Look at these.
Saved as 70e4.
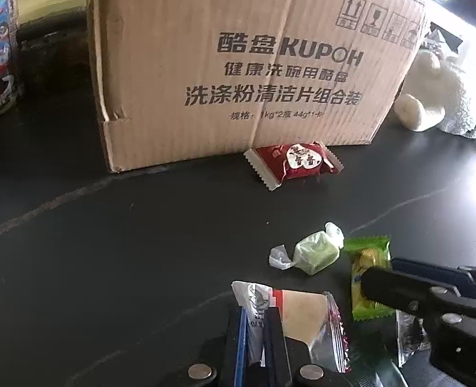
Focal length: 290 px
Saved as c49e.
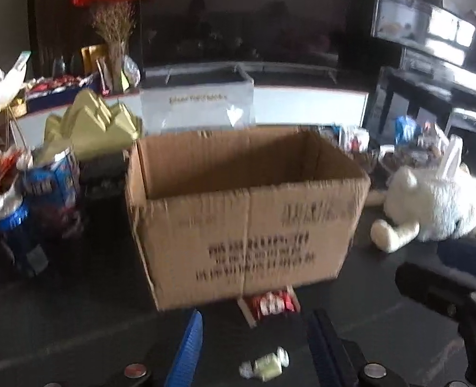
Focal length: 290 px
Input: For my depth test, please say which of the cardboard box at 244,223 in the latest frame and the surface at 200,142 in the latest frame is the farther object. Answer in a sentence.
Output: Comparing the cardboard box at 244,223 in the latest frame with the surface at 200,142 in the latest frame, the object at greater depth is the surface at 200,142 in the latest frame.
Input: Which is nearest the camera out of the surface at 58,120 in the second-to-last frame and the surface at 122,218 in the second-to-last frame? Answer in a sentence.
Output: Looking at the surface at 58,120 in the second-to-last frame and the surface at 122,218 in the second-to-last frame, the camera sits closer to the surface at 122,218 in the second-to-last frame.
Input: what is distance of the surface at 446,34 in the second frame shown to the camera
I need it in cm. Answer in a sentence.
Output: The distance from the camera to the surface at 446,34 in the second frame shown comes out to 141.9 cm.
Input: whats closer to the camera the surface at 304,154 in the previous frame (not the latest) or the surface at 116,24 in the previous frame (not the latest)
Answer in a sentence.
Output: In the depth comparison of the surface at 304,154 in the previous frame (not the latest) and the surface at 116,24 in the previous frame (not the latest), the closer one is the surface at 116,24 in the previous frame (not the latest).
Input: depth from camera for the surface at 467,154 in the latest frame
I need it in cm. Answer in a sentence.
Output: The range from the camera to the surface at 467,154 in the latest frame is 186.4 cm.
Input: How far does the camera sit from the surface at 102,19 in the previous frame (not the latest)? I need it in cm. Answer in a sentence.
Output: The image puts the surface at 102,19 in the previous frame (not the latest) at a depth of 11.3 cm.
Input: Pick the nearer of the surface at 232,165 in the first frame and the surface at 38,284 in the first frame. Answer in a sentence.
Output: Between the surface at 38,284 in the first frame and the surface at 232,165 in the first frame, the nearer to the camera turns out to be the surface at 38,284 in the first frame.
